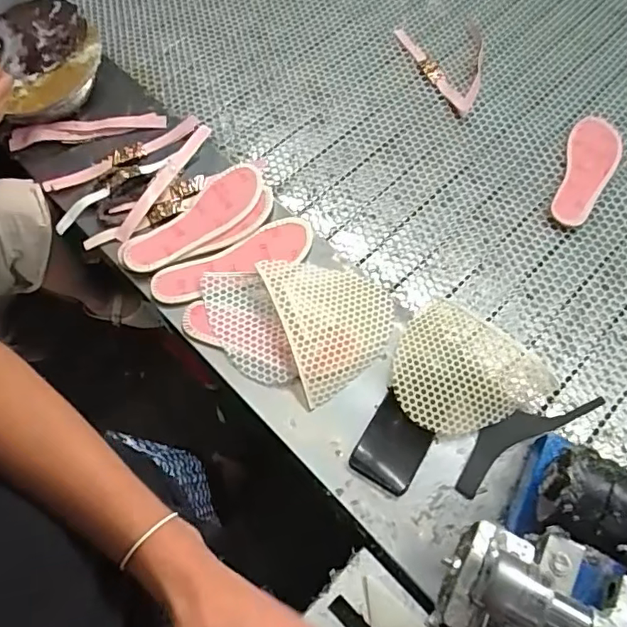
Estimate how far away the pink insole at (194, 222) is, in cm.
78.9
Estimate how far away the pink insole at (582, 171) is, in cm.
84.8
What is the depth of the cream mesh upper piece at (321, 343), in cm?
71.4
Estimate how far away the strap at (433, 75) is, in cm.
96.3
